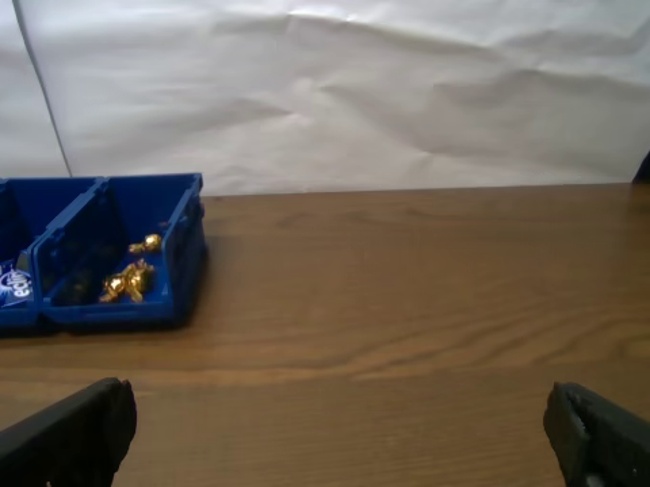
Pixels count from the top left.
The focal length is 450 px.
Tell me which way, left or right, the TCP should go for the tray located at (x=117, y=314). left
Along the approach direction, how far must the gripper still advance to reach the tray? 20.4 cm
